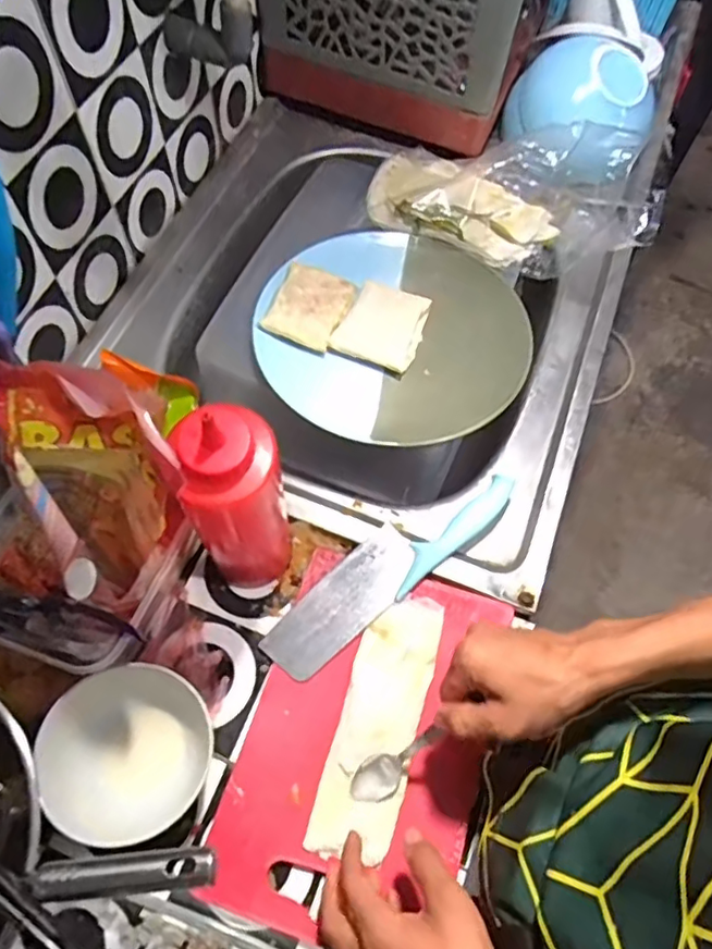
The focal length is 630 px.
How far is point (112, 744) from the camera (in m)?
0.433
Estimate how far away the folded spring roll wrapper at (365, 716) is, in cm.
50.6
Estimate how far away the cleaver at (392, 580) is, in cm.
54.9
